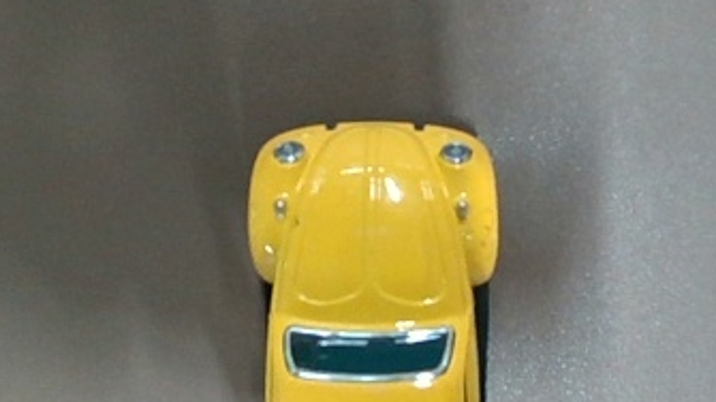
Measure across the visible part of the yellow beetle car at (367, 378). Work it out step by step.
Real span ≈ 3.7 cm
Endpoints: (266, 378), (481, 378)
Apparent span = 481 - 266 = 215 px
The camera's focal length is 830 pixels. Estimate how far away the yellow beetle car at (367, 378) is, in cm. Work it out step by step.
Depth = focal length × real span / apparent span = 830 × 3.7 / 215 = 14.3 cm
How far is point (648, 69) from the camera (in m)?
0.164
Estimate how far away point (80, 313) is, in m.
0.170
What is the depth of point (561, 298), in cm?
17.1
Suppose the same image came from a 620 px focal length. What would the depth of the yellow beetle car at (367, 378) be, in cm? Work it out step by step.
Depth = focal length × real span / apparent span = 620 × 3.7 / 215 = 10.7 cm
